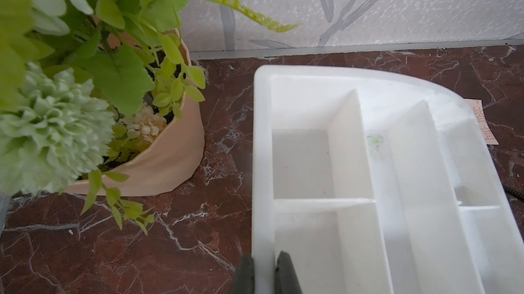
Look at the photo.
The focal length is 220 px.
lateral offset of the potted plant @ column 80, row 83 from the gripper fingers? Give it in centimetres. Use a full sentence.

For the fingers to line up with the potted plant @ column 80, row 83, the hand should shift 9.6 centimetres to the left.

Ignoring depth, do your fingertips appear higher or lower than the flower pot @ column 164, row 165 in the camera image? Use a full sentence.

In the camera image, the fingertips appear lower than the flower pot @ column 164, row 165.

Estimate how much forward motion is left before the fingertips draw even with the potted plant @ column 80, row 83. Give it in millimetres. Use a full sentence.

Along the gripper's pointing direction, the potted plant @ column 80, row 83 lies ahead of the fingertips by 51 millimetres.

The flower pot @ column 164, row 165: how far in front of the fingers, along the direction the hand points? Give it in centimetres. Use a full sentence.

Along the tool axis, the flower pot @ column 164, row 165 sits beyond the tool tip by 13.3 centimetres.

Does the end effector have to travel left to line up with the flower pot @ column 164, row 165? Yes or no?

Yes

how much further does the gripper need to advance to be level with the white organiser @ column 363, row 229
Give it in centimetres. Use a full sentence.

Counting only the direction the gripper points, the white organiser @ column 363, row 229 is ahead of the jaw tips by 3.0 centimetres.

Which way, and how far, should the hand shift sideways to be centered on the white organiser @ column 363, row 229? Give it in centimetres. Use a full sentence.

The side offset from the fingertips to the white organiser @ column 363, row 229 works out to 5.7 centimetres to the right.

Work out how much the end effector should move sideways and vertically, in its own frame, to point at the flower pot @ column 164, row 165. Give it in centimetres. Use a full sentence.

The sideways and vertical offset from the gripper's axis to the flower pot @ column 164, row 165 is 10.7 centimetres to the left and 3.8 centimetres down.

